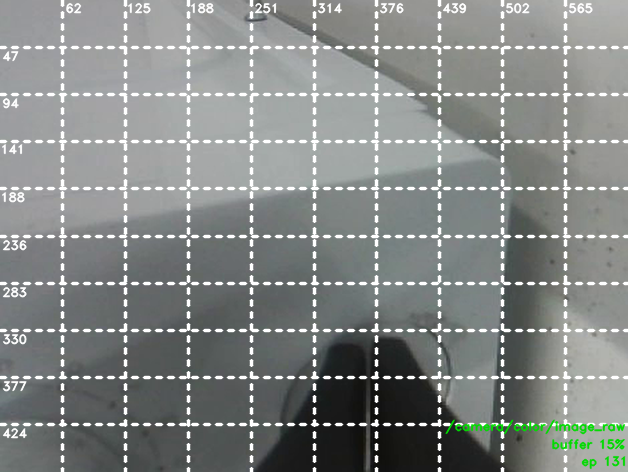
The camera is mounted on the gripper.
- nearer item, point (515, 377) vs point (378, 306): point (378, 306)
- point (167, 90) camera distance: 16.0 cm
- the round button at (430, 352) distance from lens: 12.3 cm
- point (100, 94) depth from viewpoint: 15.4 cm
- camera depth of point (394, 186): 11.2 cm
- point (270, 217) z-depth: 10.7 cm
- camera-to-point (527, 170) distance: 14.1 cm
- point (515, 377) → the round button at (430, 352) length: 4.4 cm
